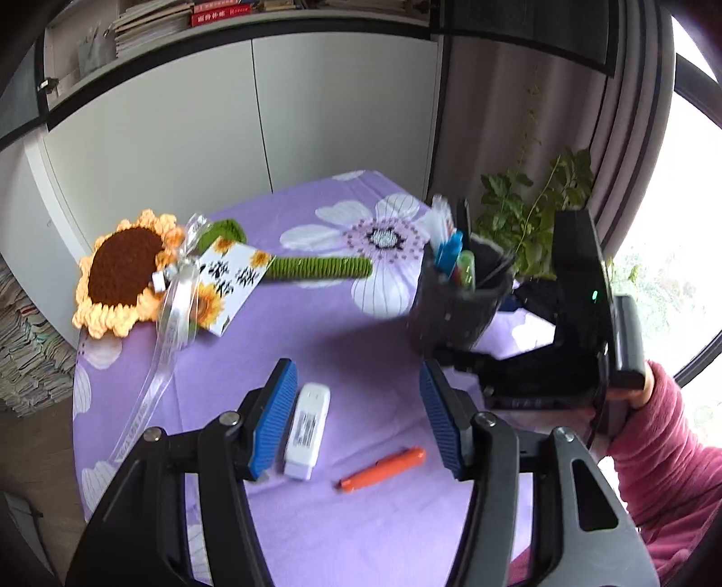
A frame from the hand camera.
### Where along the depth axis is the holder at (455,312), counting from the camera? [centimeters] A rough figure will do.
18 cm

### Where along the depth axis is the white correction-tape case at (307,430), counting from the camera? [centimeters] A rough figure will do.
19 cm

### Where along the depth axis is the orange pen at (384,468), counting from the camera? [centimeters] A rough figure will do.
17 cm

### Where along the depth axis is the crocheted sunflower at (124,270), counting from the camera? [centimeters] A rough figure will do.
23 cm

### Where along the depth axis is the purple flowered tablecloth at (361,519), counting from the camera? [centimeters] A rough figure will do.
15 cm

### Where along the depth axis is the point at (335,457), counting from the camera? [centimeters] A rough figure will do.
19 cm

